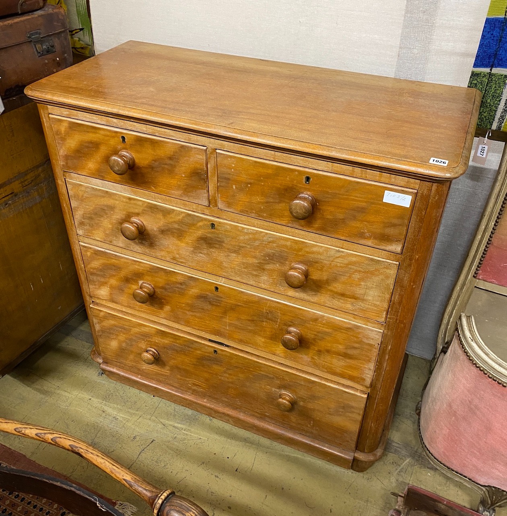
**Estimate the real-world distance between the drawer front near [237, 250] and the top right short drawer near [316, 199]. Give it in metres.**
0.269

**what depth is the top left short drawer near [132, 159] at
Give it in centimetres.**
181.2

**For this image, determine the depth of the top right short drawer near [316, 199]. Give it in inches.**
66.4

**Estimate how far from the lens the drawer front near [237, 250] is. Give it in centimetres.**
185.7

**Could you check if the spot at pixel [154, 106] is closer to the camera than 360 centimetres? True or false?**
true

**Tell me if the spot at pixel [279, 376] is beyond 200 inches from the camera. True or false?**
false

